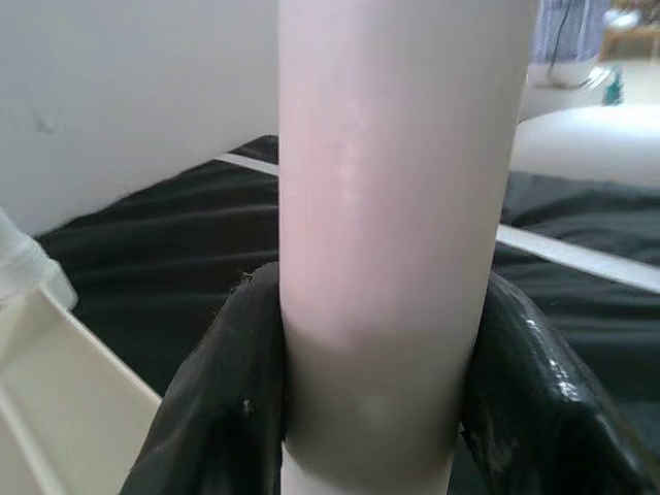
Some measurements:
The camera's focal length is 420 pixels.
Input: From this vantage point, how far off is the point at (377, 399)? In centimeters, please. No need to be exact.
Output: 7 centimeters
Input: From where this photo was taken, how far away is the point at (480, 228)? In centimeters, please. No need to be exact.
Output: 6 centimeters
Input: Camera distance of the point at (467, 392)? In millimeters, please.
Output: 71 millimeters
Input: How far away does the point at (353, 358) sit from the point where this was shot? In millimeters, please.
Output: 63 millimeters
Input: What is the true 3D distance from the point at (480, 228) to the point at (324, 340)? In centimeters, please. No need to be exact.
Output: 3 centimeters
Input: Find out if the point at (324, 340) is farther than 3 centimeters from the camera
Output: Yes
